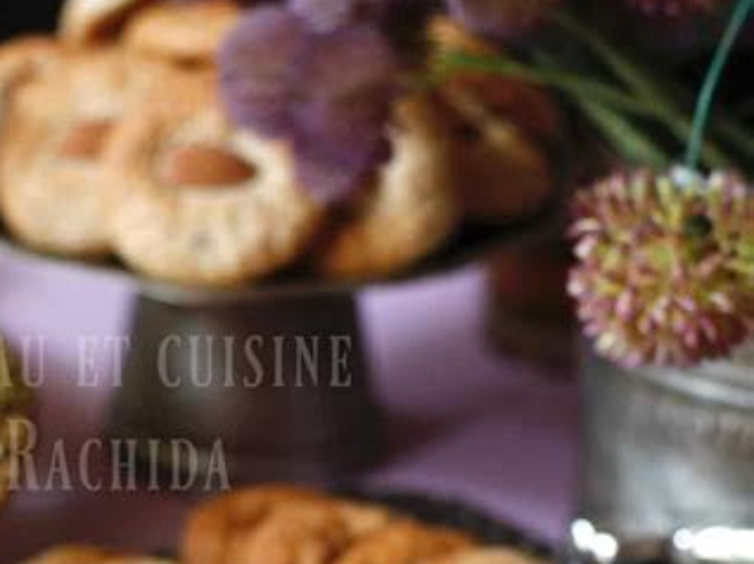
I want to know how far the stack of cookies at <202, 174> is from the camera.
a. 121 inches
b. 18 inches
c. 64 inches
d. 34 inches
d. 34 inches
I want to know how far the purple flower at <311, 93> is from the camera.
a. 57 inches
b. 32 inches
b. 32 inches
I want to know how far point <53, 368> is from the camera.
a. 18 inches
b. 38 inches
b. 38 inches
